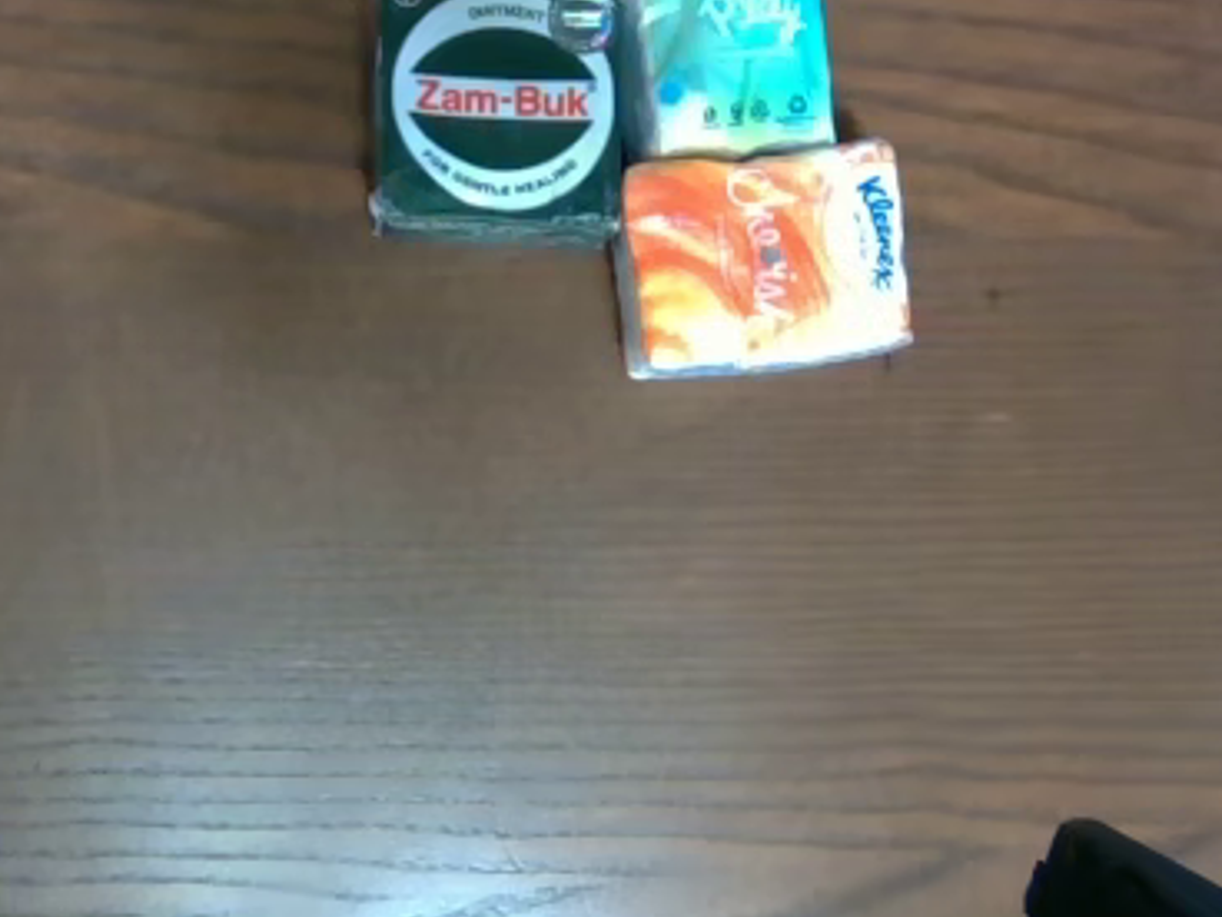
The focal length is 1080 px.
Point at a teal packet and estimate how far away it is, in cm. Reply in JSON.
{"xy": [712, 21], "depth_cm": 26.7}
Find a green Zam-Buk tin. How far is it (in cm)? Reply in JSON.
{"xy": [496, 111], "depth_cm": 27.0}
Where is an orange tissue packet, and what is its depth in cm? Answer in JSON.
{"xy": [762, 250], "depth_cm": 27.2}
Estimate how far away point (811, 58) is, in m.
0.272
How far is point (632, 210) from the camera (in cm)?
27.2
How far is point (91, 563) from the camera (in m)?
0.284
